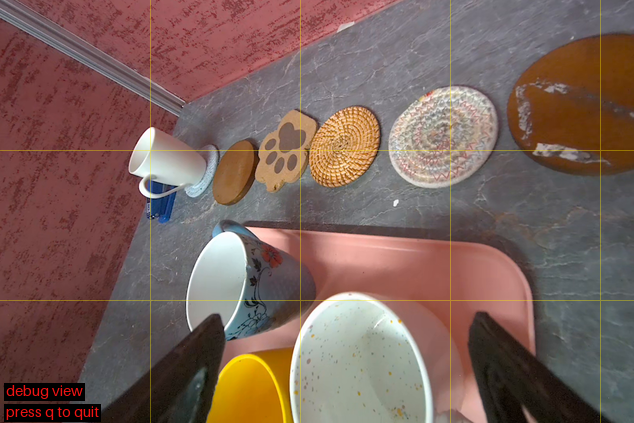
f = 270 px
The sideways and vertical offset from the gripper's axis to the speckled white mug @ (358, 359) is 1.5 cm to the right and 13.8 cm down.
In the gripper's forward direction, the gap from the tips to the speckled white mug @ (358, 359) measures 7.3 cm.
